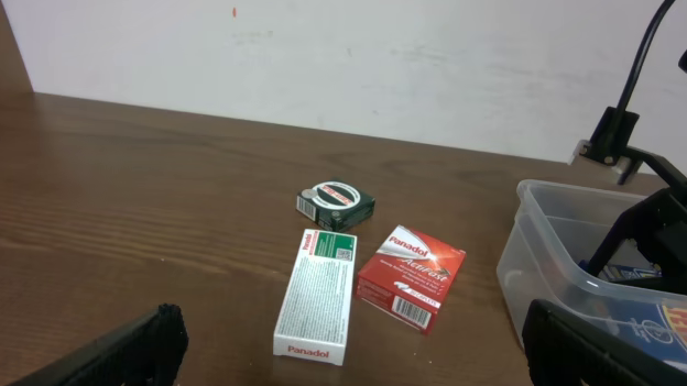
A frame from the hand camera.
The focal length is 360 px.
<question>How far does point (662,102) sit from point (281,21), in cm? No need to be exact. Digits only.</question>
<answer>60</answer>
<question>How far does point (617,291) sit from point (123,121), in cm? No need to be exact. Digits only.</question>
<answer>63</answer>
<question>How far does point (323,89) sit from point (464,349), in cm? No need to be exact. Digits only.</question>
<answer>43</answer>
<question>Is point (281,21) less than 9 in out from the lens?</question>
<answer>no</answer>
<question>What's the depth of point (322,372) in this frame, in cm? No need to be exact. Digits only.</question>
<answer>25</answer>
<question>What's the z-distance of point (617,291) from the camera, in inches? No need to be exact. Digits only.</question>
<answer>8</answer>
